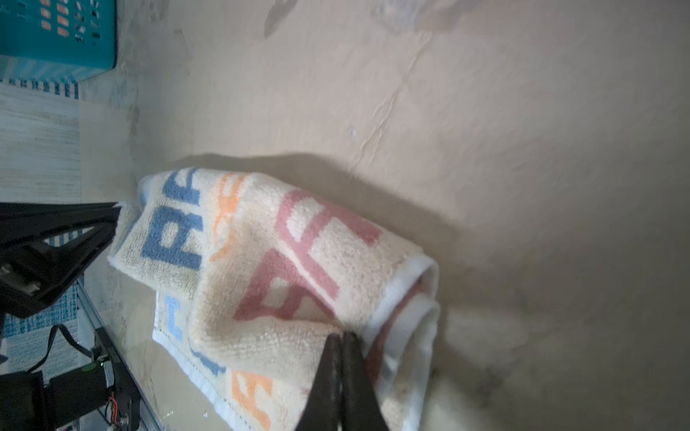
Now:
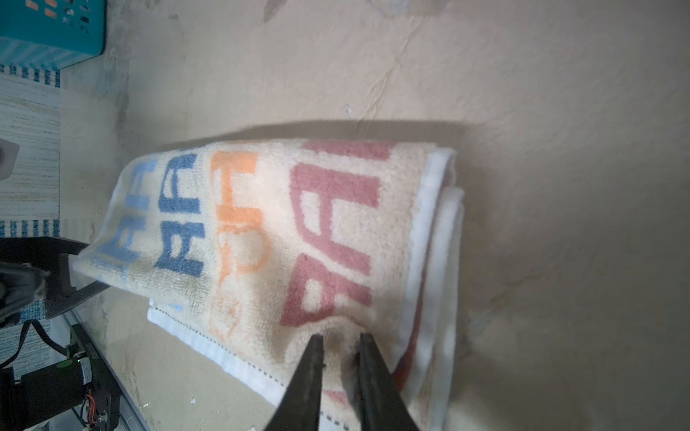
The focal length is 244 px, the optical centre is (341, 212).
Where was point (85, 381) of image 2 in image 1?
[108, 384]
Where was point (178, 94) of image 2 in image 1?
[184, 110]
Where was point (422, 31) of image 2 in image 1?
[431, 48]
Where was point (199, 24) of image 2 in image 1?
[202, 38]
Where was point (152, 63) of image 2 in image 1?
[159, 78]
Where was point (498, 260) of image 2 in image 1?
[519, 306]
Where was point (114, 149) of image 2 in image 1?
[127, 161]
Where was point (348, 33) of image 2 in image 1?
[351, 50]
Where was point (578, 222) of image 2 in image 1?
[614, 271]
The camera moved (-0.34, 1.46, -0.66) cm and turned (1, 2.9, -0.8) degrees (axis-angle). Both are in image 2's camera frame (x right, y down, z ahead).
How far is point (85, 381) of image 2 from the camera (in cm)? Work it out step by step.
Match in image 1: (108, 384)
Lens distortion: small, but non-square pixels can throw off triangulation
Depth by eye ≈ 33.6 cm
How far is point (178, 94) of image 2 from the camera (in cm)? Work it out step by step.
Match in image 1: (184, 110)
Lens distortion: small, but non-square pixels can throw off triangulation
Depth by eye ≈ 21.1 cm
